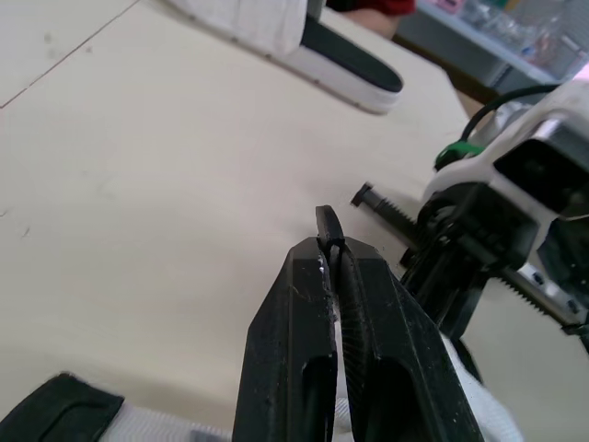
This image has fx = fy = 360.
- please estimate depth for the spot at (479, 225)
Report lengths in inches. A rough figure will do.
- Roughly 7 inches
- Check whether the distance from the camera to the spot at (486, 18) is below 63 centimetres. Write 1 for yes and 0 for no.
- 0
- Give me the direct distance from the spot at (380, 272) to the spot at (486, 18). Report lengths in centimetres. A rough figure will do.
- Roughly 152 centimetres
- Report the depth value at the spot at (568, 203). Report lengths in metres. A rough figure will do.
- Roughly 0.15 metres
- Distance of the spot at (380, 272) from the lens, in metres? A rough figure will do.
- Roughly 0.08 metres
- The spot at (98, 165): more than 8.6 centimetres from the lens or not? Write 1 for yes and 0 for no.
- 1
